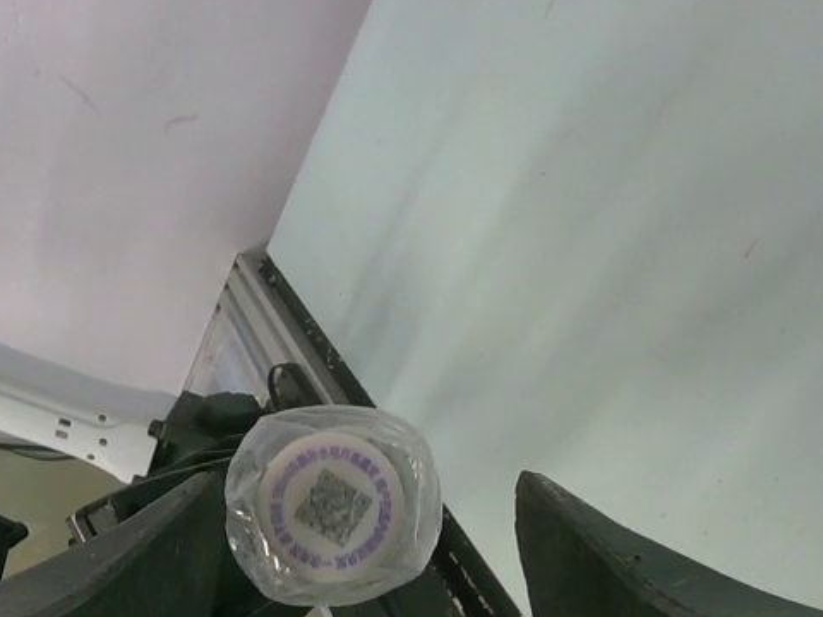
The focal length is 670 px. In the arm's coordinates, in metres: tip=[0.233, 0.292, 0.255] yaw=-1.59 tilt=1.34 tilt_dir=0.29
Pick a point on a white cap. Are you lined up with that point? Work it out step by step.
White cap: at (330, 506)
Spot straight below the gripper: (809, 543)
Gap right in the picture ≈ -0.018 m
Gap up in the picture ≈ -0.002 m
Picture right, in the arm's axes = (cos(yaw), sin(yaw)) = (cos(-1.59), sin(-1.59)) = (-0.019, -1.000)
Picture up, in the arm's axes = (-sin(yaw), cos(yaw)) = (1.000, -0.019)
Move = gap right * picture right + gap up * picture up = -0.018 * (-0.019, -1.000) + (-0.002) * (1.000, -0.019) = (-0.002, 0.018) m
Target = tip + move = (0.233, 0.292) + (-0.002, 0.018) = (0.231, 0.310) m
Length of the move = sqrt((-0.002)^2 + 0.018^2) = 0.018 m
Lined up (within 0.02 m)? 0.018 < 0.02, so yes
